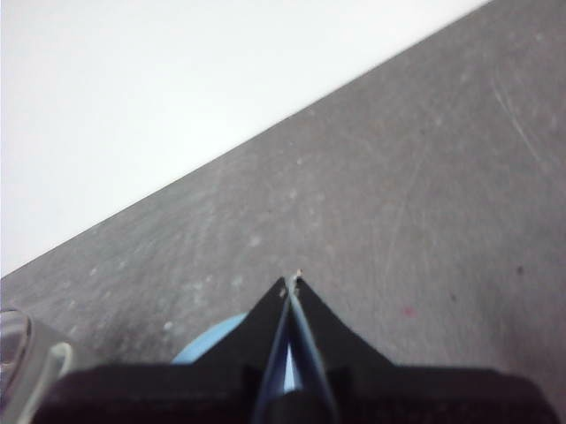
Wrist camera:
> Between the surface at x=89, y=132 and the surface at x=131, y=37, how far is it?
~21.2 centimeters
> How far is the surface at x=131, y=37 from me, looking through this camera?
~68.9 centimeters
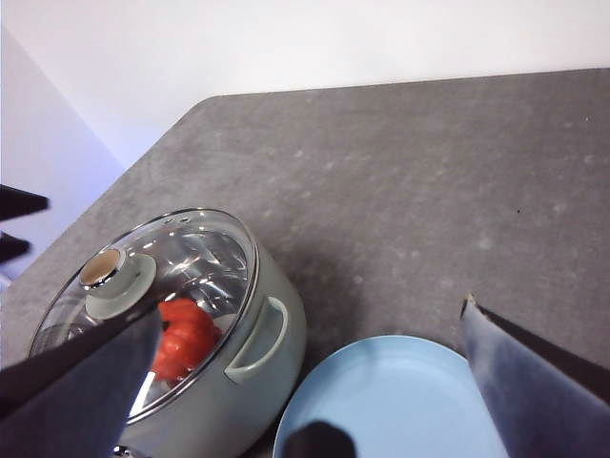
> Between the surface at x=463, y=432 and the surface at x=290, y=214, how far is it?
~37.4 centimeters
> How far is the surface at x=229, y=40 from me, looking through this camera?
~90.9 centimeters
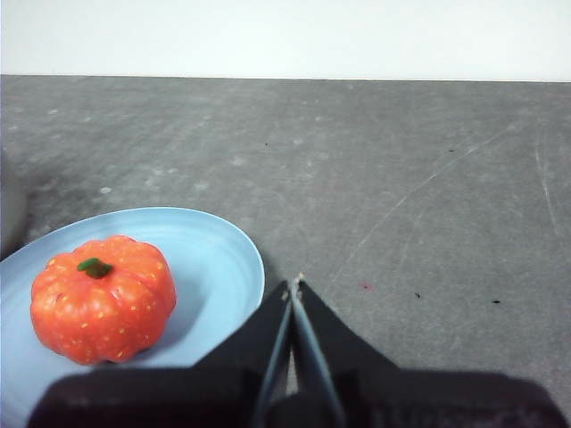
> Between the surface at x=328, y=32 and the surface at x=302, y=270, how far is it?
~52.6 centimeters
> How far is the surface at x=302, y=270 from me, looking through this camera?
~31.6 centimeters
